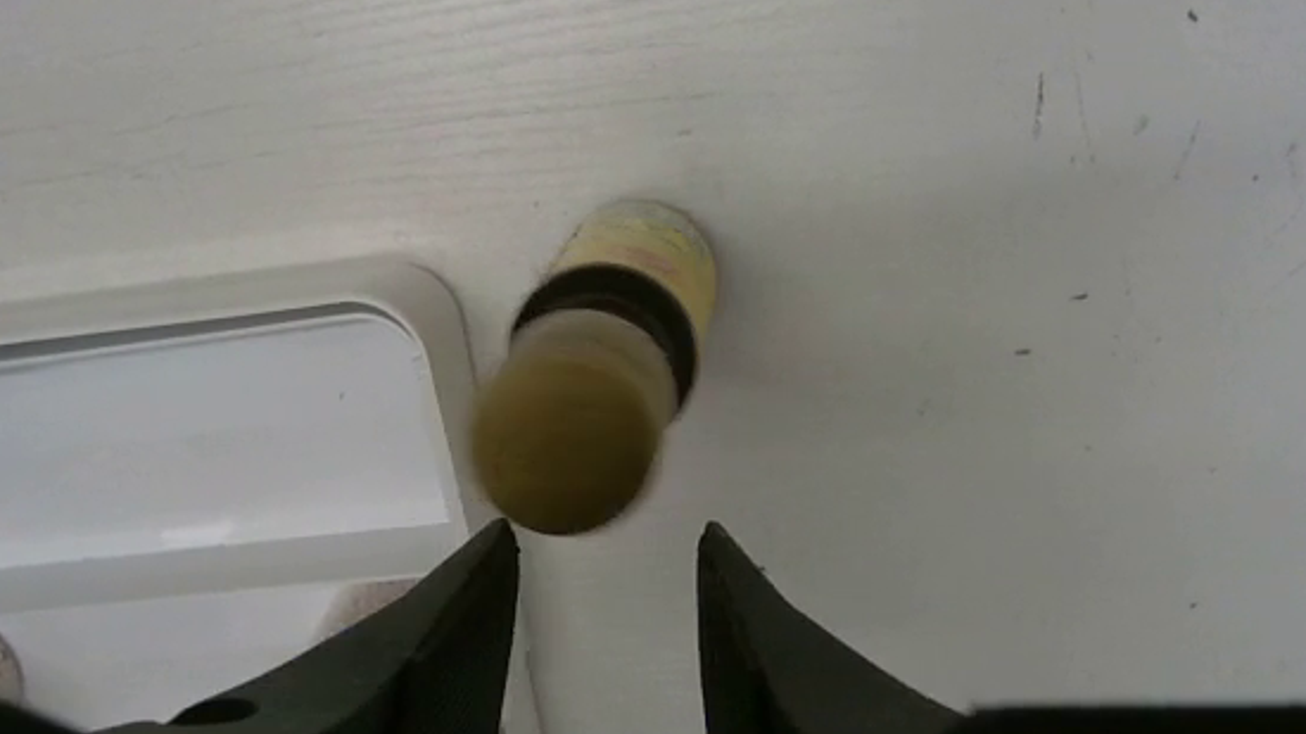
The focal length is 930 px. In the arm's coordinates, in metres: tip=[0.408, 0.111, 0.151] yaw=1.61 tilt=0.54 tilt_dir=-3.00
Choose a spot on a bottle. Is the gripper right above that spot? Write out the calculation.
Bottle: pixel (597, 388)
Going straight down, the gripper lands at: (654, 332)
Offset right in the picture ≈ -0.001 m
Offset up in the picture ≈ 0.028 m (measured in the arm's xy plane; from this camera angle, the point appears below the landing spot)
Picture right, in the arm's axes = (cos(yaw), sin(yaw)) = (cos(1.61), sin(1.61)) = (-0.039, 0.999)
Picture up, in the arm's axes = (-sin(yaw), cos(yaw)) = (-0.999, -0.039)
Move = offset right × picture right + offset up × picture up = -0.001 × (-0.039, 0.999) + 0.028 × (-0.999, -0.039) = (-0.028, -0.002) m
New position = tip + move = (0.408, 0.111) + (-0.028, -0.002) = (0.380, 0.109) m
Distance to move = √((-0.028)² + (-0.002)²) = 0.028 m
Lined up (within 0.02 m)? 0.028 ≥ 0.02, so no
